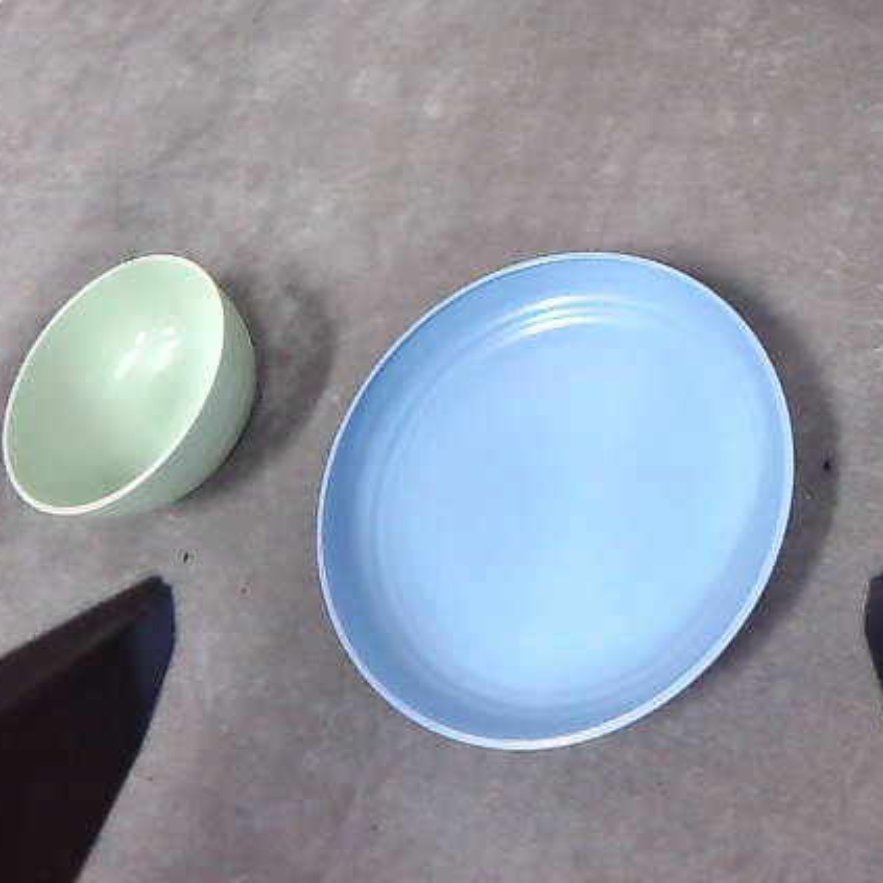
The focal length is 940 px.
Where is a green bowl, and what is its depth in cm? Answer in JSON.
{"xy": [130, 389], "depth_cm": 52.4}
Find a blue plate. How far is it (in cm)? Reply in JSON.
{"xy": [556, 495], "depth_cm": 37.9}
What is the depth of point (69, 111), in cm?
68.4
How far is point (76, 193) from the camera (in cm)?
63.6
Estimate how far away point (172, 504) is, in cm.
47.8
